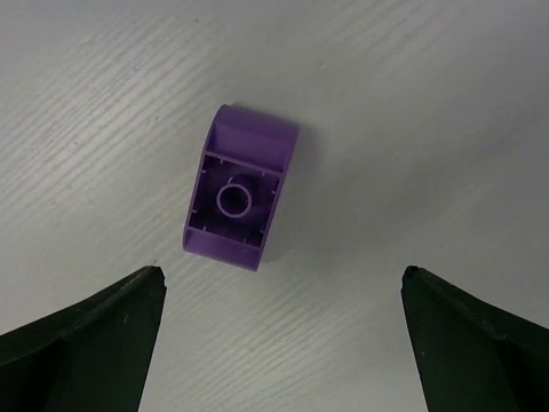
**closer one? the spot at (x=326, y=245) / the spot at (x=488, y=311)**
When the spot at (x=326, y=245) and the spot at (x=488, y=311) are compared by distance to the camera, the closer is the spot at (x=488, y=311).

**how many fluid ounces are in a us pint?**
there are 16 us fluid ounces in a us pint.

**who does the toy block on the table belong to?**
i can't tell who owns it from a photo.

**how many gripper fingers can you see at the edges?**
two fingers

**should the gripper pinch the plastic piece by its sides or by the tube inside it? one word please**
sides

